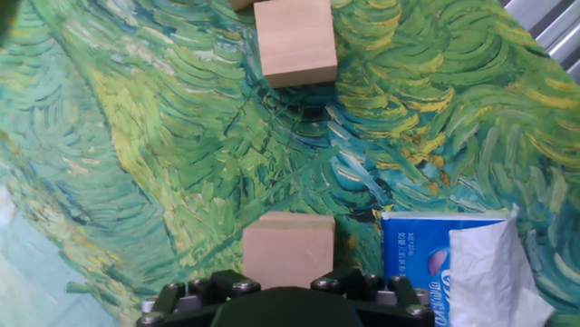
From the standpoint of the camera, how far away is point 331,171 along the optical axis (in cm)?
37.7

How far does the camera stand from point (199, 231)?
384 mm

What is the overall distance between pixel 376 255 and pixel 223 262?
0.141 metres

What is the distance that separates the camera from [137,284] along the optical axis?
38.7 centimetres

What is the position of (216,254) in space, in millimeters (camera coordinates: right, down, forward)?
(-71, 89, 382)

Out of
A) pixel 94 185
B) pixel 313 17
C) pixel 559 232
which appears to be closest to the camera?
pixel 313 17

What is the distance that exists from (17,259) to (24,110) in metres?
0.144

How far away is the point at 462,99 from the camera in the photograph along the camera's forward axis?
0.371 metres

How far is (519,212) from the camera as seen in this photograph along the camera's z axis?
0.363 m

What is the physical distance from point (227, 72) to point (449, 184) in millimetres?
228

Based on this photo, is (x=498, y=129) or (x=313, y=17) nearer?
(x=313, y=17)

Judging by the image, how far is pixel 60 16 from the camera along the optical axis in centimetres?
39.8

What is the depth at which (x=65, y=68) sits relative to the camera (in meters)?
0.396

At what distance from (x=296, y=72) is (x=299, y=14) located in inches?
1.75

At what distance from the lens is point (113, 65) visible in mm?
393

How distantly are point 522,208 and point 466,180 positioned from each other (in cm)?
5.4

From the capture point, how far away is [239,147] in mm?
384

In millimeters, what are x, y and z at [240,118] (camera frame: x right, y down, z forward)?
(-49, -39, 385)

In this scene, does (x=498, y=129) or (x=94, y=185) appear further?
(x=94, y=185)

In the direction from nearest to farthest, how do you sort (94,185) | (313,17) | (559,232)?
(313,17) < (559,232) < (94,185)

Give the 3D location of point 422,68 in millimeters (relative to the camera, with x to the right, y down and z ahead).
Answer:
(118, -83, 374)

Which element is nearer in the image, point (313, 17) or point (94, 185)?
point (313, 17)

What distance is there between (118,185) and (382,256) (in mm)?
253
